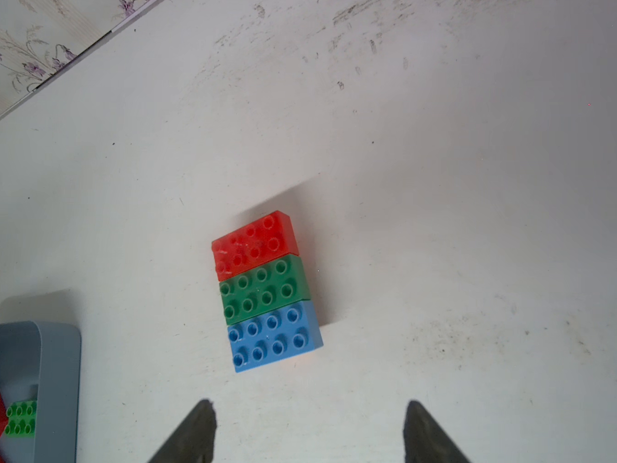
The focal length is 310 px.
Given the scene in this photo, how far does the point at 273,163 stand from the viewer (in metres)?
0.284

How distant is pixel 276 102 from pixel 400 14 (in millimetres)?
126

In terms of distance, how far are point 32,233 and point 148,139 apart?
0.212 m

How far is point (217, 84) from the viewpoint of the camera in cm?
32.8

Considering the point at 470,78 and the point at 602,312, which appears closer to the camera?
the point at 602,312

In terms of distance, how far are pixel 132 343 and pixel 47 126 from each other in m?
0.333

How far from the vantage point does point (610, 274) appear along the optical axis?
18.6 centimetres

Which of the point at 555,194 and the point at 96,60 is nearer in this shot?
the point at 555,194

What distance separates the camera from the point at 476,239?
0.214 metres

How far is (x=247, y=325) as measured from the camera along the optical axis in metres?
0.215

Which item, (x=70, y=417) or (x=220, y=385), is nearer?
(x=220, y=385)

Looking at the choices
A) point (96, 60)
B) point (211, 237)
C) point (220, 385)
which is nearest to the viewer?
point (220, 385)

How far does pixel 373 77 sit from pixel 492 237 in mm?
154

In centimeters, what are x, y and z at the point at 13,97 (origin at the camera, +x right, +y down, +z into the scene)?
(-46.4, -19.5, 47.7)

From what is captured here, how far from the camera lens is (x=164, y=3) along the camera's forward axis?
0.388 meters

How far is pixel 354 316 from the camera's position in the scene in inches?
9.14

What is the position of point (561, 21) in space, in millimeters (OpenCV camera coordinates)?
(178, -137, 224)

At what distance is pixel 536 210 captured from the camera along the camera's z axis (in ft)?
0.675

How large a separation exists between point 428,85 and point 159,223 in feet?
0.917

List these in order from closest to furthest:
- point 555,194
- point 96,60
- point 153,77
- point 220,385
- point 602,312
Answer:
point 602,312 → point 555,194 → point 220,385 → point 153,77 → point 96,60

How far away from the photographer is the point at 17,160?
0.440 m

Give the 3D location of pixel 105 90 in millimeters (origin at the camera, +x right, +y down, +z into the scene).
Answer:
(-262, -169, 395)

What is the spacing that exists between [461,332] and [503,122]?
140 mm
